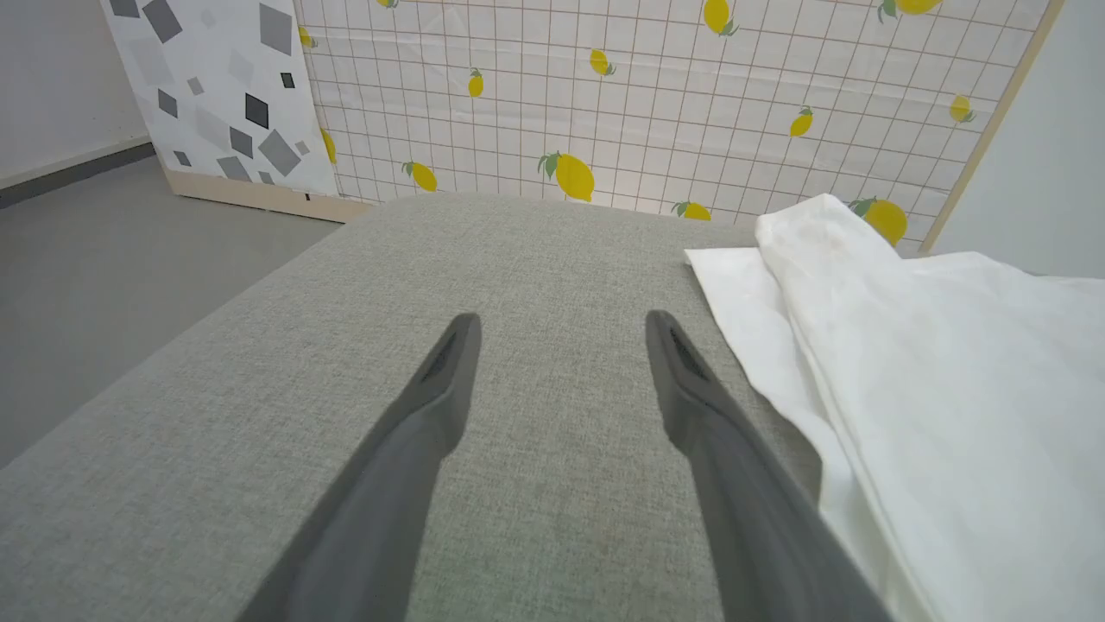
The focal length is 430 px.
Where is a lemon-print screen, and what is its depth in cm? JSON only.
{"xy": [647, 104], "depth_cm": 76.6}
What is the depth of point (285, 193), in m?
1.085
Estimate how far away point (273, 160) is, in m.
1.031
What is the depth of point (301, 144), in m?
0.985
